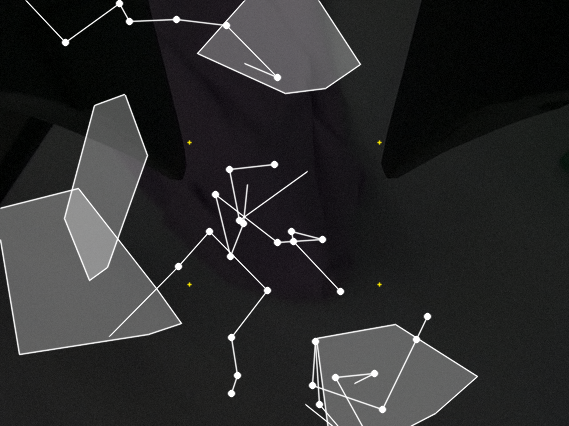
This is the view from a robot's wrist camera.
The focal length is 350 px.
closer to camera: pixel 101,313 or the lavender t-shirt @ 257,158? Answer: It's the lavender t-shirt @ 257,158.
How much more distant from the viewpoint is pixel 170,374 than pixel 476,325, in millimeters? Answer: by 69 millimeters
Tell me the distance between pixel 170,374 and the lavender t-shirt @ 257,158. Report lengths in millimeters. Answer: 279 millimeters or so.
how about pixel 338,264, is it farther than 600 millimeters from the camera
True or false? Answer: False
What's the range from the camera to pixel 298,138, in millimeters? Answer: Depth: 370 millimeters.
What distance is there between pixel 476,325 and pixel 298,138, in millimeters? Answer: It's about 265 millimeters.
